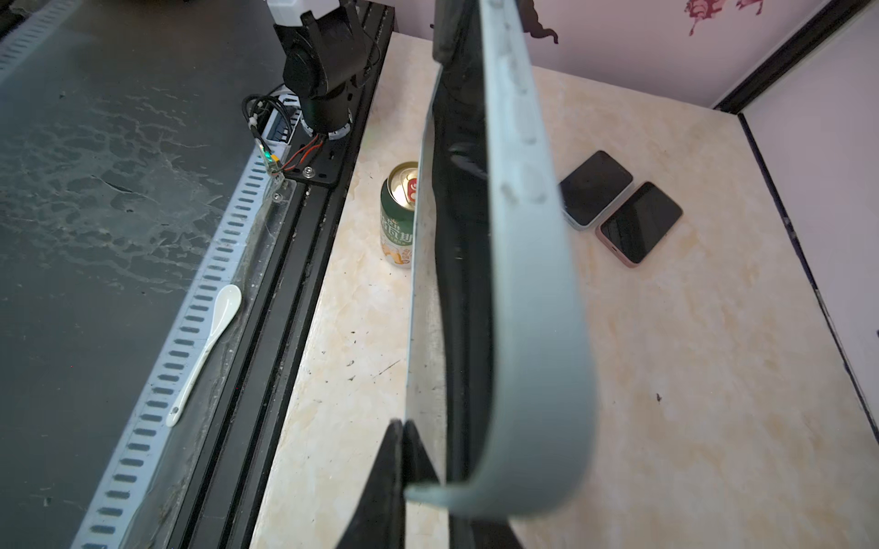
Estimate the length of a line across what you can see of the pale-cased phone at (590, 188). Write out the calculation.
Physical size ~ 7.1 cm
Edges: (573, 170), (607, 206)
Size in pixels = sqrt((607 - 573)**2 + (206 - 170)**2) = 50 px
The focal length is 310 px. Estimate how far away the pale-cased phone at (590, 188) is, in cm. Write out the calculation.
Depth = focal length * physical size / size in pixels = 310 * 7.1 / 50 = 44.0 cm
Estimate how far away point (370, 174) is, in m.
0.429
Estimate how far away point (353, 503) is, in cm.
28.1
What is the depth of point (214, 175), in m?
0.391
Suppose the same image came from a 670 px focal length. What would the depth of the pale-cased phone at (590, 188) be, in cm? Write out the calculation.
Depth = focal length * physical size / size in pixels = 670 * 7.1 / 50 = 95.1 cm
